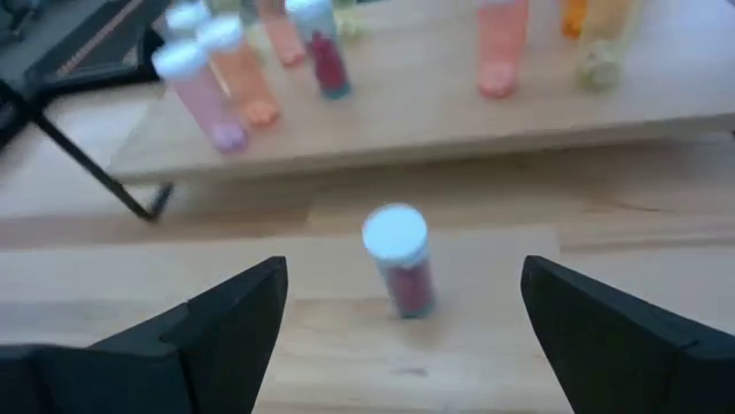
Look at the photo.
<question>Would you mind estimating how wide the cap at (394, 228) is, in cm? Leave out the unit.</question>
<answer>2.7</answer>
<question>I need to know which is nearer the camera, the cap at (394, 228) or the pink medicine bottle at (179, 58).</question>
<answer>cap</answer>
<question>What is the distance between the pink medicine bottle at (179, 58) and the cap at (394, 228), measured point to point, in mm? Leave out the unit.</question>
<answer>147</answer>
